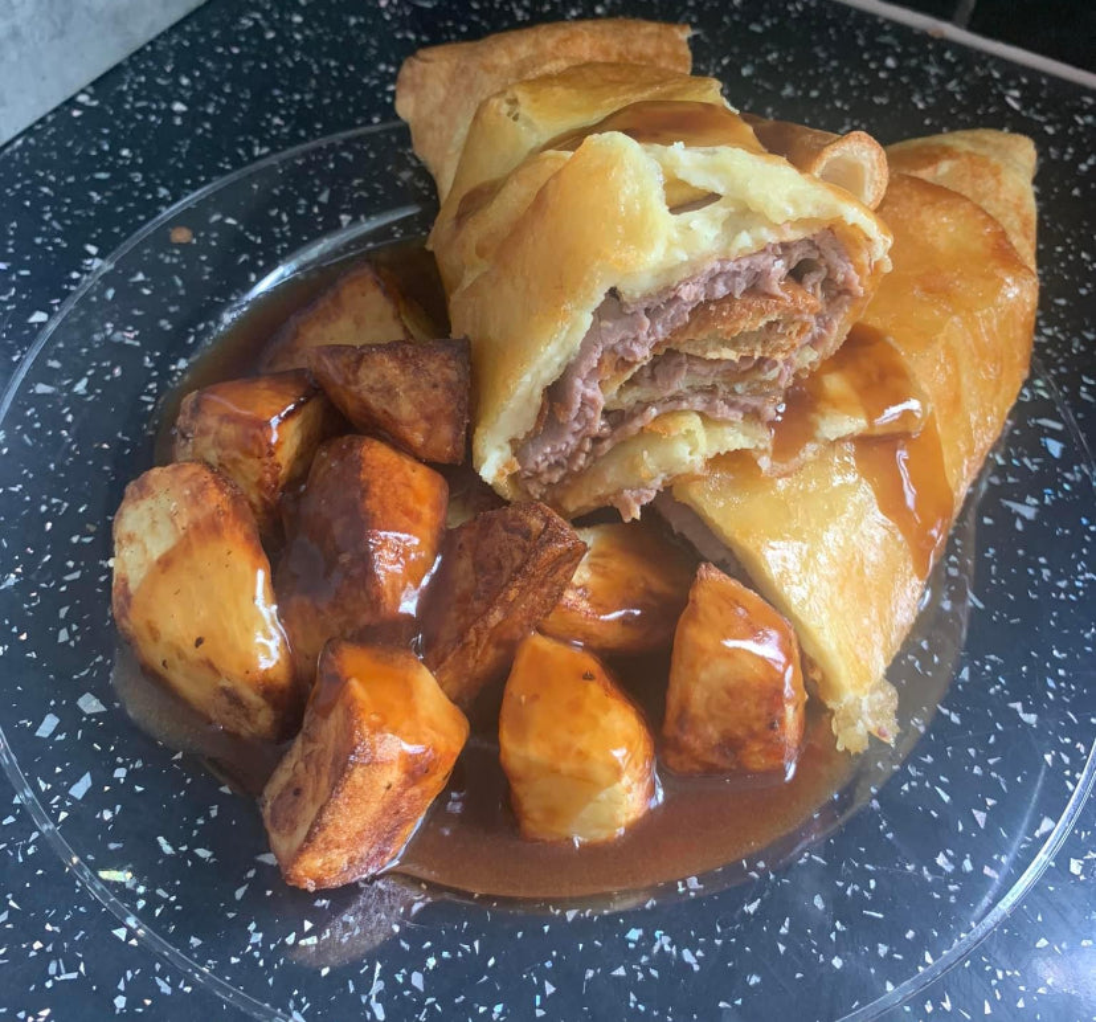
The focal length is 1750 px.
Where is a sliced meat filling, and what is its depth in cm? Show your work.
Location: (694, 352)
Edge pixels: (516, 456), (853, 268)
Span in the image = sqrt((853 - 516)**2 + (456 - 268)**2) = 386 px
Actual span ~ 8.6 cm
Depth = focal length * actual span / span in the image = 1750 * 8.6 / 386 = 39.0 cm
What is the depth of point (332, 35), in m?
0.540
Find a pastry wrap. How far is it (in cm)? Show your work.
Location: (887, 428)
Edge pixels: (834, 730), (1004, 137)
Span in the image = sqrt((1004 - 834)**2 + (730 - 137)**2) = 617 px
Actual span ~ 14.4 cm
Depth = focal length * actual span / span in the image = 1750 * 14.4 / 617 = 40.8 cm
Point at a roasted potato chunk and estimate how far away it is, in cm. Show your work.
Location: (204, 600)
Edge pixels: (151, 470), (260, 738)
Span in the image = sqrt((260 - 151)**2 + (738 - 470)**2) = 289 px
Actual span ~ 5.9 cm
Depth = focal length * actual span / span in the image = 1750 * 5.9 / 289 = 35.7 cm
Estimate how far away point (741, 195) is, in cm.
36.5
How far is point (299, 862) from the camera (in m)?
0.336
